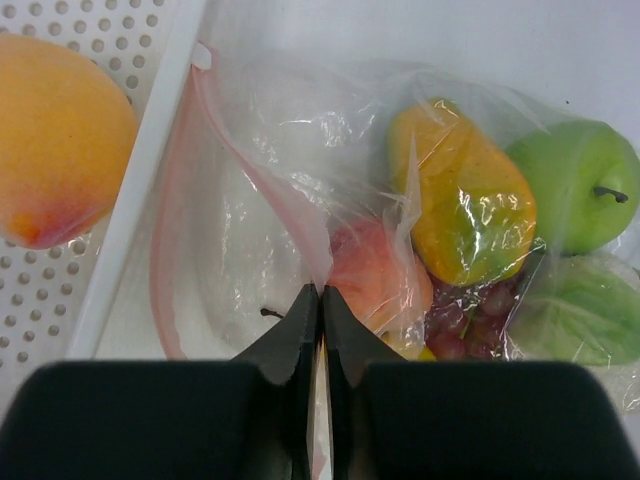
Between the surface at (x=149, y=156) and the surface at (x=610, y=232), the one that lies farther from the camera is the surface at (x=610, y=232).
The distance from the surface at (x=267, y=204) to the surface at (x=478, y=314) is 14.0 centimeters.
The camera is separated from the surface at (x=478, y=314) by 22.5 centimeters.
The surface at (x=261, y=306) appears at a camera distance of 24.2 centimeters.
